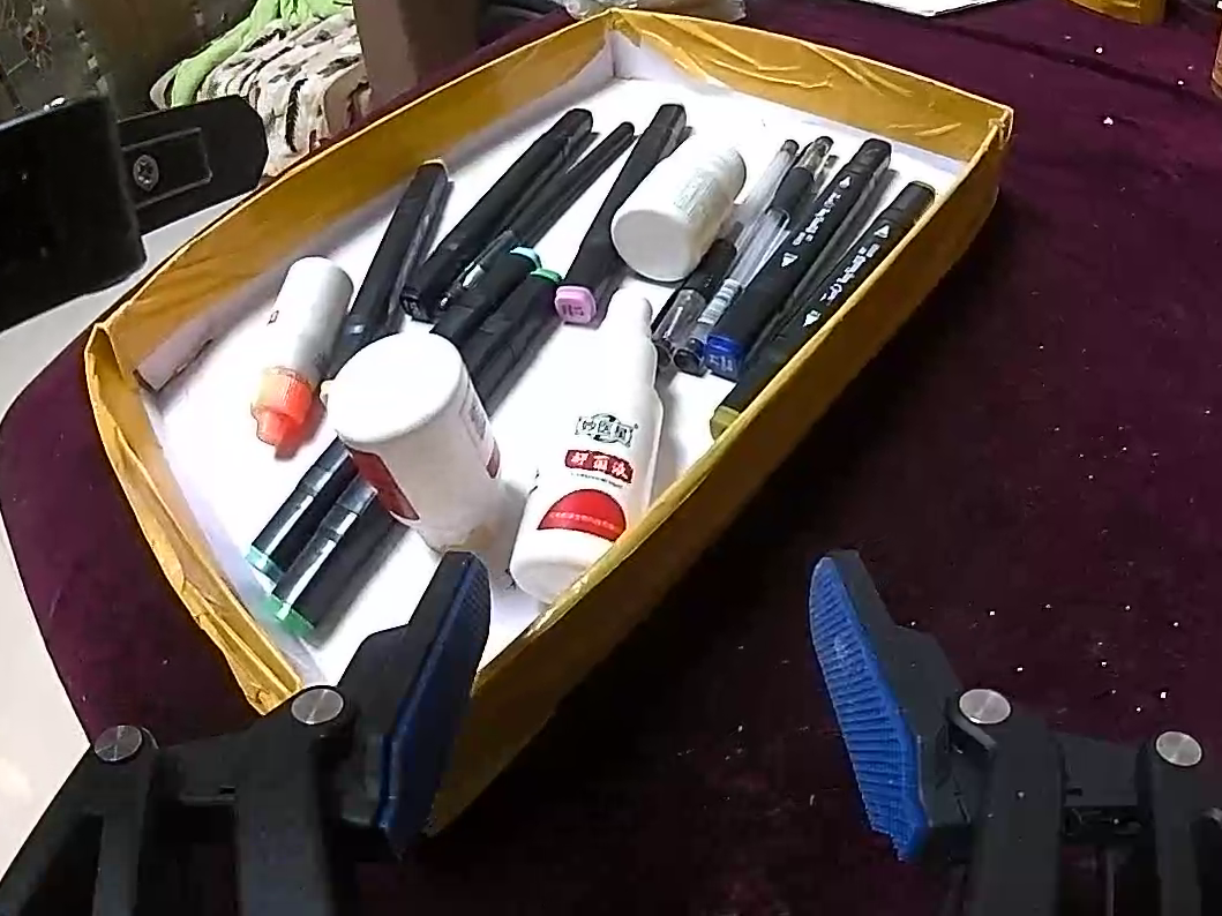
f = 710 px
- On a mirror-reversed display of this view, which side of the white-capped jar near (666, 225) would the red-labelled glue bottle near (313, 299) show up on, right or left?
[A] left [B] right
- B
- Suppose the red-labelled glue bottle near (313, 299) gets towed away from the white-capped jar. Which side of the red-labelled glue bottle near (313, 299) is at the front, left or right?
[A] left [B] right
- A
